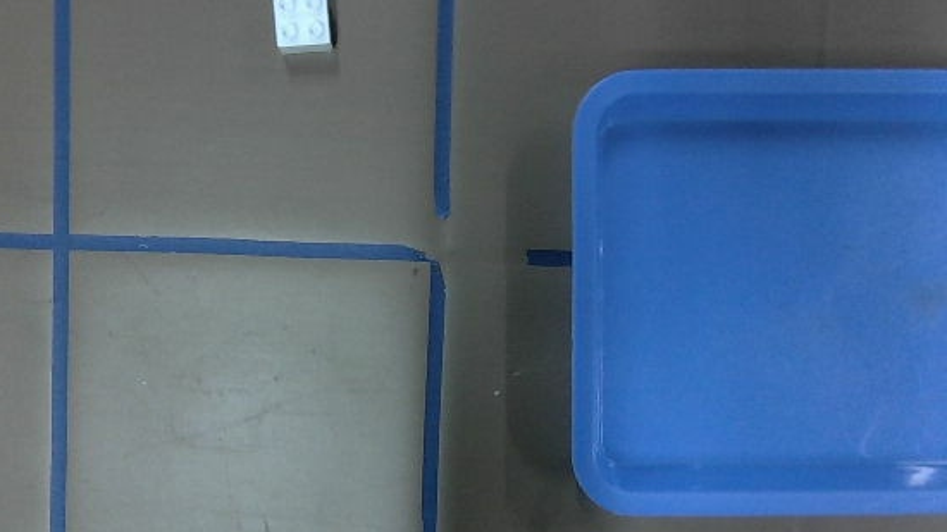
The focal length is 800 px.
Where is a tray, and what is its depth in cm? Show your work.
Position in the image: (761, 210)
Edges: (760, 71), (760, 513)
Apparent span = 513 − 71 = 442 px
Real span ≈ 26.7 cm
Distance from the camera = focal length × real span ÷ apparent span = 800 × 26.7 ÷ 442 = 48.3 cm
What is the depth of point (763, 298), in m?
0.509
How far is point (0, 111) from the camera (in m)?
0.507
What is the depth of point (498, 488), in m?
0.520
